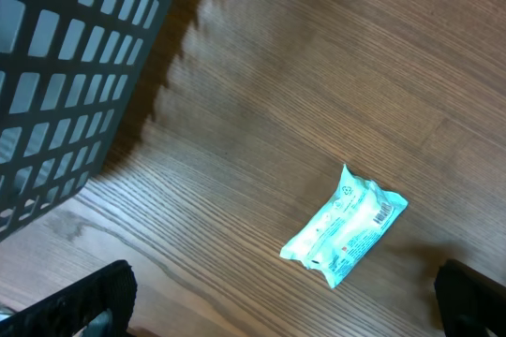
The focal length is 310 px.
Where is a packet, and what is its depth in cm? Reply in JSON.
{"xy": [356, 216], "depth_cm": 32.2}
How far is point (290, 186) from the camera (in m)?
0.351
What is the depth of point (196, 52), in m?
0.324
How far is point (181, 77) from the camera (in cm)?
33.0
